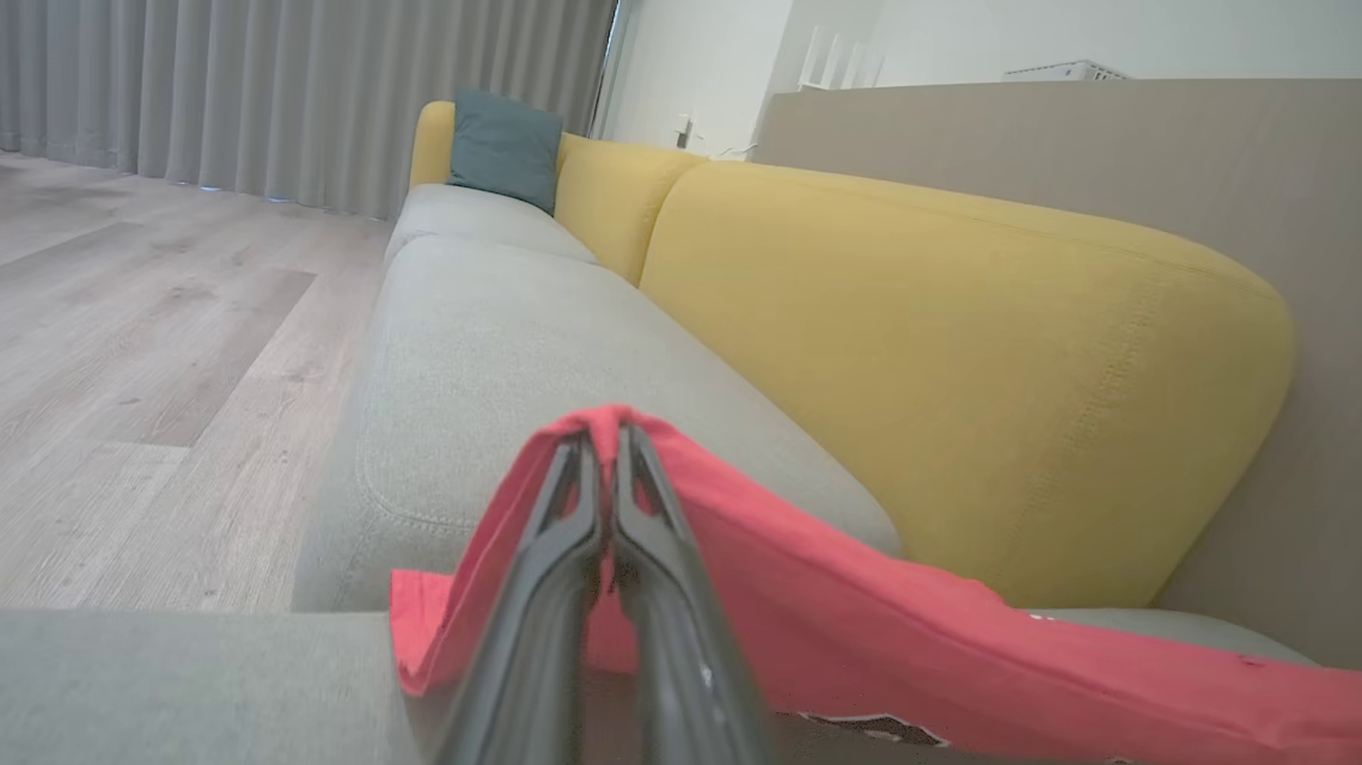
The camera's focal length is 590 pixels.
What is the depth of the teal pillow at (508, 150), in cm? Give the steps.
Physical span ≈ 43.6 cm
Edge pixels: (454, 134), (555, 164)
Span in pixels = sqrt((555 - 454)^2 + (164 - 134)^2) = 105 px
Distance = focal length * physical span / span in pixels = 590 * 43.6 / 105 = 245.0 cm
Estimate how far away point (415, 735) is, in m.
0.232
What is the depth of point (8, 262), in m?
1.515
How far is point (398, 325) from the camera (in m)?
0.770
